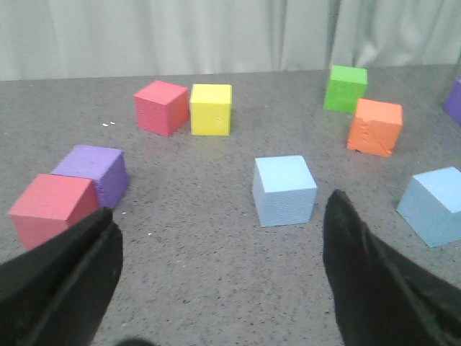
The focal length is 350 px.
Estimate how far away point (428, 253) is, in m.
0.396
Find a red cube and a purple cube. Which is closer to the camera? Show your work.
Red cube: at (55, 202), depth ≈ 36.3 cm
Purple cube: at (99, 163), depth ≈ 41.4 cm
Compare the depths: 36.3 < 41.4
Answer: red cube
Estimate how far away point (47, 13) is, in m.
0.647
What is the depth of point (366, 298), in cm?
8.7
